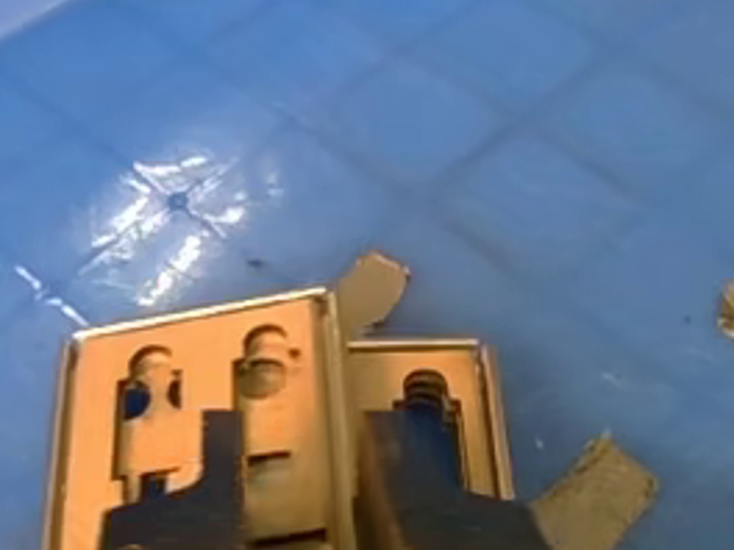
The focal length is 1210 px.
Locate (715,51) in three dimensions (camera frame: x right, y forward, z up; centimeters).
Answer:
(7.3, 27.4, 4.6)

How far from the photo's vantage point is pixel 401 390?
19.1cm

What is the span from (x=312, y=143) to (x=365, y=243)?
2.9 cm

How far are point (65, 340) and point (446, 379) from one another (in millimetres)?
69

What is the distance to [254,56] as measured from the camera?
268 millimetres

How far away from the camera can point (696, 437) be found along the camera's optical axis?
0.205 metres

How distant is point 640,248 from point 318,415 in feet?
0.279

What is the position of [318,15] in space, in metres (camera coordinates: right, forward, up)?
(-0.012, 0.278, 0.057)

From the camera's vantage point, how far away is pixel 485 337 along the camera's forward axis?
217 millimetres

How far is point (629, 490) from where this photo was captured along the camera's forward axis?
0.197 metres

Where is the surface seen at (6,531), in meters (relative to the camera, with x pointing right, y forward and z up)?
(-0.057, 0.185, -0.041)

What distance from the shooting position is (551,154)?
0.823 ft

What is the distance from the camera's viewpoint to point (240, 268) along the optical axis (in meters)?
0.226

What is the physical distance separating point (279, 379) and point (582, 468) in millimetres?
53

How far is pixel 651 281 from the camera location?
228 mm

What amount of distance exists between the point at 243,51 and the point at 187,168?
0.038 metres

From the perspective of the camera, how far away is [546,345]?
217 mm

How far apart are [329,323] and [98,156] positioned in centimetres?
8.1
